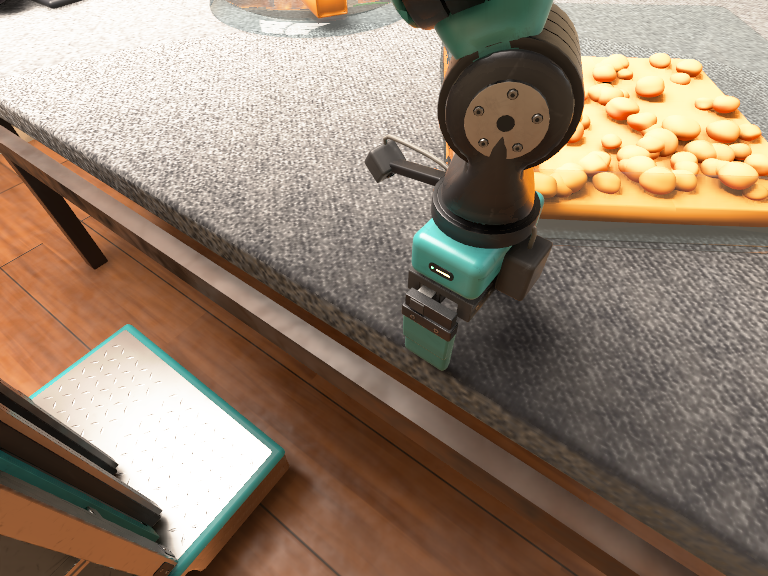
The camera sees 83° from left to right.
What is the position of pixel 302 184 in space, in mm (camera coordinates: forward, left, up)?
(506, 95, 121)

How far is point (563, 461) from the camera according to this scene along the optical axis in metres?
0.329

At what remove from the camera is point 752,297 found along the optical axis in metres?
0.396

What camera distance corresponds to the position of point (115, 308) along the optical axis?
1.308 metres

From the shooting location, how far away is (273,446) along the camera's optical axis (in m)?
0.901

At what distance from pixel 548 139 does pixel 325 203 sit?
31.2 centimetres

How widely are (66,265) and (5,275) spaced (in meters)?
0.181

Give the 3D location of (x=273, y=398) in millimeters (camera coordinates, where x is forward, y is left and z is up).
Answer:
(1119, 285, -285)

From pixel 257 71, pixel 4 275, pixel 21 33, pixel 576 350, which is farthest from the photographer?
pixel 4 275

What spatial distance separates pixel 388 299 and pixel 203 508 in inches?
27.01

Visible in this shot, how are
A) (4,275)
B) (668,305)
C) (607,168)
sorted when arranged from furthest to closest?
(4,275) > (607,168) > (668,305)

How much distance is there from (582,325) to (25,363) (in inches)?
55.94

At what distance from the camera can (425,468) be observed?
3.300 ft

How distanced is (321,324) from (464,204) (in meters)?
1.056

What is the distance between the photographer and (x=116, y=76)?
686 mm

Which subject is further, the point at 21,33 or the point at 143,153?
the point at 21,33

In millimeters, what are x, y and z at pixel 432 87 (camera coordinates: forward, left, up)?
(658, -74, 304)

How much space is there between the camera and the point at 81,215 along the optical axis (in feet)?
5.190

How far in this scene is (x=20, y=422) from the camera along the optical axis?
1.609 ft

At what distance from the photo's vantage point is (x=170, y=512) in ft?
2.691

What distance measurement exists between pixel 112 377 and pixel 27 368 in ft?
1.257

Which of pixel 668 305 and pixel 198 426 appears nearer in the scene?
pixel 668 305
